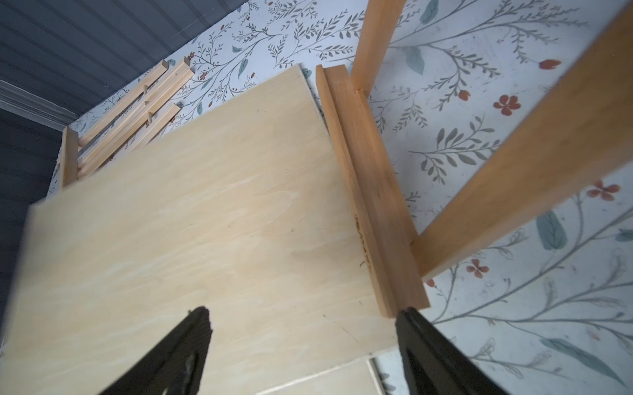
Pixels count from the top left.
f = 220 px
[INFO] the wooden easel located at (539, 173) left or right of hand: right
